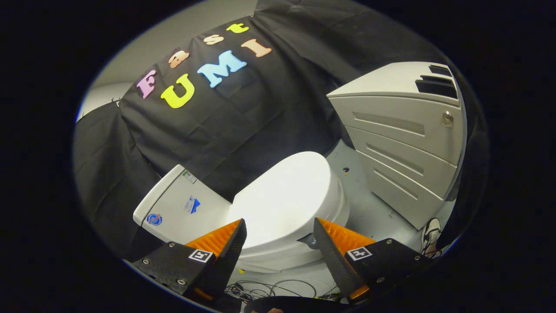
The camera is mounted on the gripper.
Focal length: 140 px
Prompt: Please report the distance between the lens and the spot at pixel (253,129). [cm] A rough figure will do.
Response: 101 cm

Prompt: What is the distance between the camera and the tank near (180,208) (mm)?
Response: 334 mm

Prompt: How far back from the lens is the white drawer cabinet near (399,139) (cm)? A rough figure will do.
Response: 22 cm

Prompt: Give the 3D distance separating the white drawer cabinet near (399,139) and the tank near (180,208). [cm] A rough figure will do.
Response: 61 cm

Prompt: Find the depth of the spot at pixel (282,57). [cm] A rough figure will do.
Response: 84 cm

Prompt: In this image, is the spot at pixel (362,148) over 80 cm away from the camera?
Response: no

